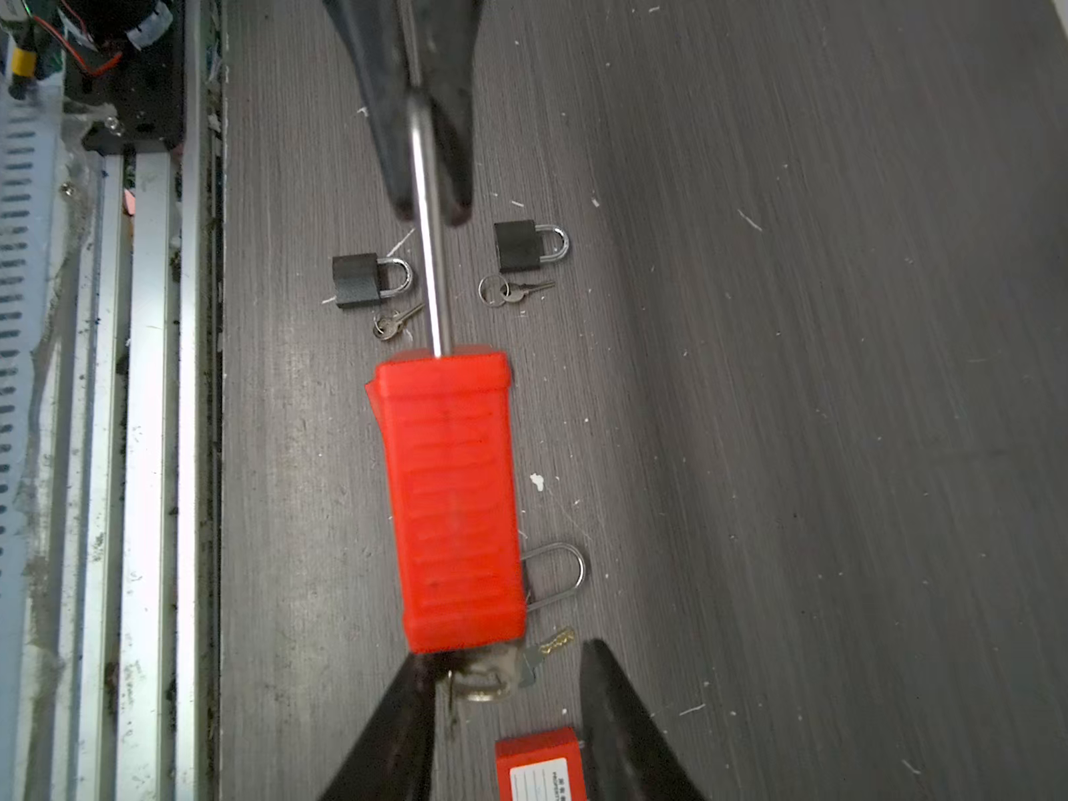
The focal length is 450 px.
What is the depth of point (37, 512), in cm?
25.6
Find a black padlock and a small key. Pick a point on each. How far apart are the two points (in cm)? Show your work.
Black padlock: pixel (521, 254), depth ~ 30.7 cm
Small key: pixel (388, 326), depth ~ 29.8 cm
Offset across the image ~ 10.0 cm
Depth offset = 30.7 - 29.8 = 0.9 cm
Distance = sqrt(offset across the image**2 + depth offset**2) = sqrt(10.0**2 + 0.9**2) = 10.0 cm
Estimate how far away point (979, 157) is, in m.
0.363
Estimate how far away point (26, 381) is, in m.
0.271
